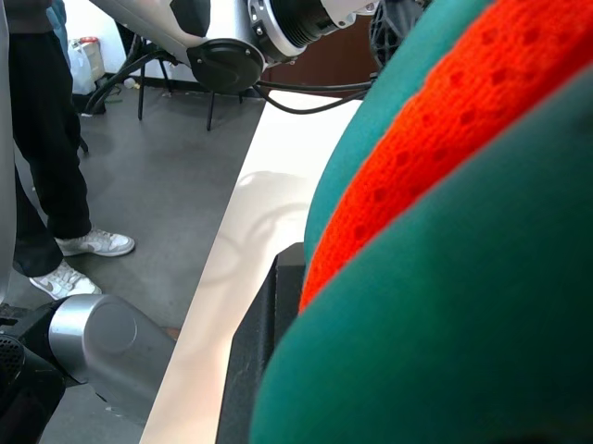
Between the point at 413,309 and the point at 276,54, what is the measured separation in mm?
290

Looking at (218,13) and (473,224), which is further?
(218,13)

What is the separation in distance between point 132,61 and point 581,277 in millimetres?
403

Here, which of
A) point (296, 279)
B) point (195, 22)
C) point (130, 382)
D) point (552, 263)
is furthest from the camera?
point (130, 382)

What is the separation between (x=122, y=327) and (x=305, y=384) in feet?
1.210

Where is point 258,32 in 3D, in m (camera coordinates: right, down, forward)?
(-0.026, -0.150, 0.290)

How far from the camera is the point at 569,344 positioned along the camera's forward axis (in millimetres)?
52

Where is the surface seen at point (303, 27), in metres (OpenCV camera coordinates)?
(0.009, -0.151, 0.283)

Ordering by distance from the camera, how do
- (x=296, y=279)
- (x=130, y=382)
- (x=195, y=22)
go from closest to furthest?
1. (x=296, y=279)
2. (x=195, y=22)
3. (x=130, y=382)

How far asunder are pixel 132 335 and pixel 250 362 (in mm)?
363

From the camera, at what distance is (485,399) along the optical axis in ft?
0.178

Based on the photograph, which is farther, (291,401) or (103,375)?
(103,375)

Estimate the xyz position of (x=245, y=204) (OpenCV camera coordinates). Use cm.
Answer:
(-5.2, -1.8, 41.3)

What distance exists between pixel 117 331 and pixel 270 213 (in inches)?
7.87

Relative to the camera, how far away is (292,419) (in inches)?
2.45

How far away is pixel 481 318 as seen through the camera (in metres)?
0.053

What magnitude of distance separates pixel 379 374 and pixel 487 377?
16 millimetres

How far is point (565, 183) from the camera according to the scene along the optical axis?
5.0 cm

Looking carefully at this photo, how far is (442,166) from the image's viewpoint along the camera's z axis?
6.2 centimetres

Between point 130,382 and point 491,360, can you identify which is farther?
point 130,382

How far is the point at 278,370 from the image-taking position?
67mm

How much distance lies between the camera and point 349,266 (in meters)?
0.065

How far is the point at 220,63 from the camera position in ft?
0.967
